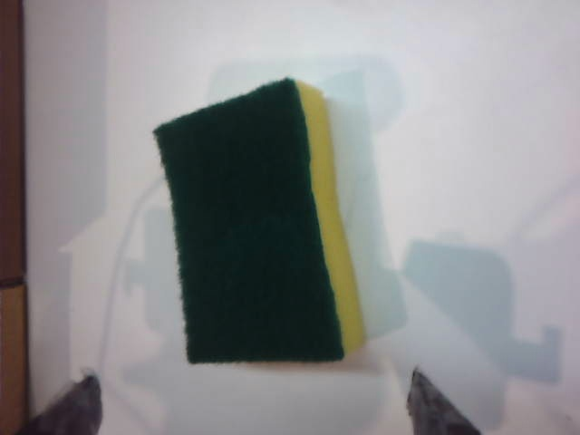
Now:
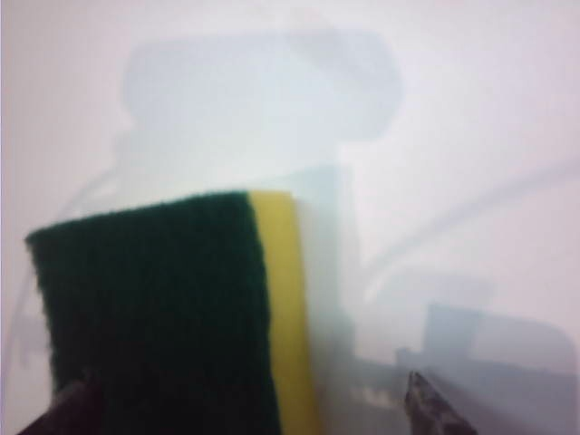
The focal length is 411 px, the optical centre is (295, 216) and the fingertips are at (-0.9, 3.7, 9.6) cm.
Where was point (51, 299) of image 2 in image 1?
[170, 170]
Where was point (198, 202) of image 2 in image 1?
[264, 89]
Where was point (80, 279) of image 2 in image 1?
[190, 153]
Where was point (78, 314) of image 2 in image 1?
[189, 178]
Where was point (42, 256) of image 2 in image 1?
[163, 142]
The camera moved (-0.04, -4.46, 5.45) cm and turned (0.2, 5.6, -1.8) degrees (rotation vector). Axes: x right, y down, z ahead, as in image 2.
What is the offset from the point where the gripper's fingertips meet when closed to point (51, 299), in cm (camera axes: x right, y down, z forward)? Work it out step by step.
In image 1: (170, 170)
Lens distortion: small
Corrected for the turn = (170, 170) rotated by (-0.2, -5.6, 1.8) degrees = (126, 165)
Disparity in y = 165 - 299 = -134 px
Pixels from centre = 165 - 216 = -51 px
Depth = (focal length · move down - pixels from centre · move ahead) / disparity = (411 · (-4.46) - (-51) · 5.45) / (-134) = (-1833.06 - (-277.95)) / (-134) = -1555.11 / (-134) = 11.6 cm
Right of the camera = (x - centre x) · depth / focal length = (51 - 295) · 11.6 / 411 = -6.9 cm
Down from the camera = (y - centre y) · depth / focal length = (299 - 216) · 11.6 / 411 = 2.3 cm
Offset = (right, down, depth) - fingertips = (-6.9, 2.3, 11.6) - (-0.9, 3.7, 9.6) = (-6.0, -1.4, 2.0) cm
Between the fingers? no
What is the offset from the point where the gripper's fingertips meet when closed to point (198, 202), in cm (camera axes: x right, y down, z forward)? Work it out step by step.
In image 1: (264, 89)
Lens distortion: small
Corrected for the turn = (264, 89) rotated by (-0.2, -5.6, 1.8) degrees = (227, 88)
Disparity in y = 88 - 202 = -114 px
Pixels from centre = 88 - 216 = -128 px
Depth = (focal length · move down - pixels from centre · move ahead) / disparity = (411 · (-4.46) - (-128) · 5.45) / (-114) = (-1833.06 - (-697.6)) / (-114) = -1135.46 / (-114) = 10.0 cm
Right of the camera = (x - centre x) · depth / focal length = (198 - 295) · 10.0 / 411 = -2.4 cm
Down from the camera = (y - centre y) · depth / focal length = (202 - 216) · 10.0 / 411 = -0.3 cm
Offset = (right, down, depth) - fingertips = (-2.4, -0.3, 10.0) - (-0.9, 3.7, 9.6) = (-1.5, -4.0, 0.4) cm
Between the fingers? no
